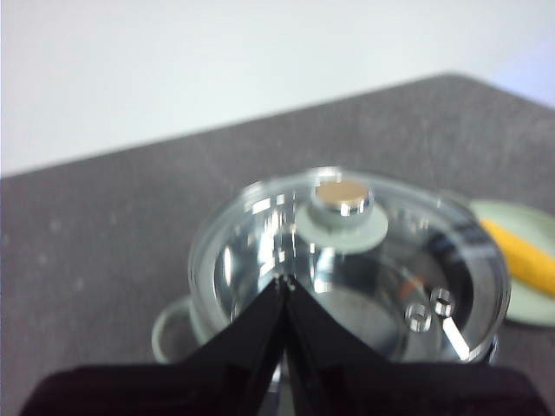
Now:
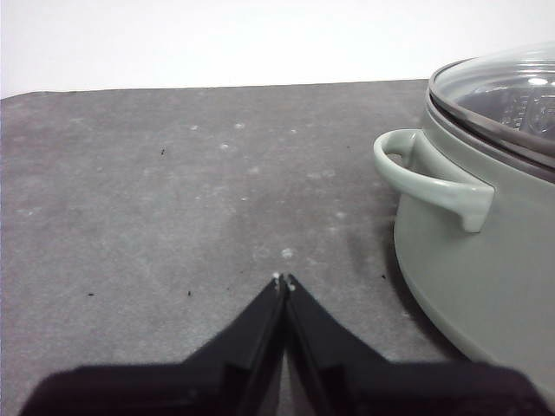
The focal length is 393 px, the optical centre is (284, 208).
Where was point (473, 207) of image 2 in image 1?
hidden
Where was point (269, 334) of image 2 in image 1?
on the gripper
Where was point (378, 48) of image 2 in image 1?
[182, 104]
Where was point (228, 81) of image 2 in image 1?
[34, 162]
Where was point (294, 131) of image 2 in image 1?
[114, 220]
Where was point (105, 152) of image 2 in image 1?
out of view
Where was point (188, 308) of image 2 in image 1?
out of view
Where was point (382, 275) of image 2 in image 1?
hidden
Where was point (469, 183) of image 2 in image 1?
hidden
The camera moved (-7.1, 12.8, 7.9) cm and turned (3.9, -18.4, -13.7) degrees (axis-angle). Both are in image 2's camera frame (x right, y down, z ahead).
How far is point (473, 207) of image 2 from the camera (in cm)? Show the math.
In image 1: hidden, so can't triangulate
Depth by eye ≈ 18.5 cm
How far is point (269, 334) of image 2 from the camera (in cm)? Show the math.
In image 1: it moves with the camera, so can't triangulate
Depth by eye ≈ 9.4 cm
